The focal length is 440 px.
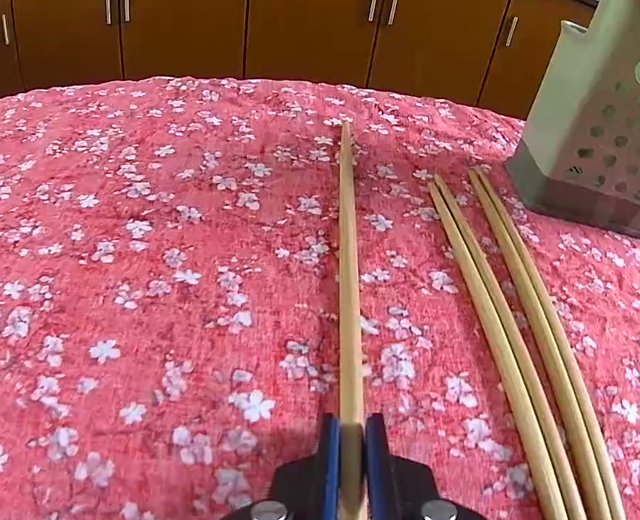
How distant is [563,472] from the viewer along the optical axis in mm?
116

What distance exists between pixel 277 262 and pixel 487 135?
0.659 feet

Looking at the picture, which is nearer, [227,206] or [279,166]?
[227,206]

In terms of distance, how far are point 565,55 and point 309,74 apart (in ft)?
3.878

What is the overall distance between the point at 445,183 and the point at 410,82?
1.206m

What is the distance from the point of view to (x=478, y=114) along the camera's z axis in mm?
319

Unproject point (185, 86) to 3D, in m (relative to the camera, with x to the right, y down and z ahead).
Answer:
(-0.099, -0.131, 0.297)

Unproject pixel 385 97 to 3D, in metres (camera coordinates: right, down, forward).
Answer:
(0.047, -0.125, 0.315)

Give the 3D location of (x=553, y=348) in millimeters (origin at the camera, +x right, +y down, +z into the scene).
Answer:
(92, 33, 152)

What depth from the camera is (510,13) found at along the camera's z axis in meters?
1.115

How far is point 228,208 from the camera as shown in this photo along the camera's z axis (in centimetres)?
19.9

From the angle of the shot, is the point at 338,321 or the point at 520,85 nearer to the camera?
the point at 338,321

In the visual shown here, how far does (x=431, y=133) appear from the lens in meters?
0.277

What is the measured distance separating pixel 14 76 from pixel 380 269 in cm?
153.5

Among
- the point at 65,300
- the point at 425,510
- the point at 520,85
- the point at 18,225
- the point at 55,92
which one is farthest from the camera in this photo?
the point at 520,85

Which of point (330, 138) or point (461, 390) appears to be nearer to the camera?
point (461, 390)

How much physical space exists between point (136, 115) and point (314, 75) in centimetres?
112.2

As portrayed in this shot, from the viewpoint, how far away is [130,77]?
3.937 feet

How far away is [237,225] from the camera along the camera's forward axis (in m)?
0.190

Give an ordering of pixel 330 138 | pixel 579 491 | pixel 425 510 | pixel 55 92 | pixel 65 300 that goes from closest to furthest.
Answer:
pixel 425 510 < pixel 579 491 < pixel 65 300 < pixel 330 138 < pixel 55 92

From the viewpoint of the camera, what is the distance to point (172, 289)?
16.0cm

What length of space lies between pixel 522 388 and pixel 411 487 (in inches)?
3.06

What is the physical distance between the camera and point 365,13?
113.4 centimetres
